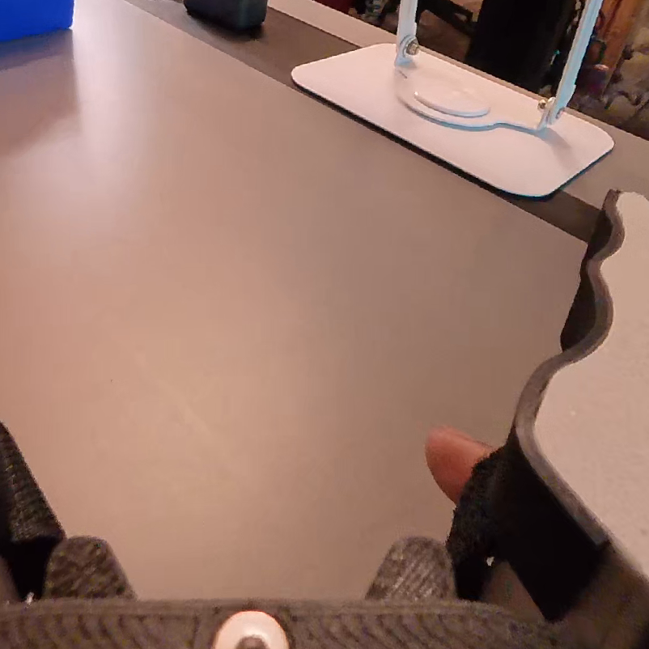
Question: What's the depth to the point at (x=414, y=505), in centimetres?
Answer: 25.6 centimetres from the camera.

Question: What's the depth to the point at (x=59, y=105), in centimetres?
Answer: 41.0 centimetres from the camera.

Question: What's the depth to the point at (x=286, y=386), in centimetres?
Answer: 28.2 centimetres from the camera.

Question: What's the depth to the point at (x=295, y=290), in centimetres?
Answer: 32.6 centimetres from the camera.

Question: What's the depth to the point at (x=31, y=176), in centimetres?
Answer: 34.7 centimetres from the camera.

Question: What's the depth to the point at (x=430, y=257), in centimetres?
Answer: 36.9 centimetres from the camera.

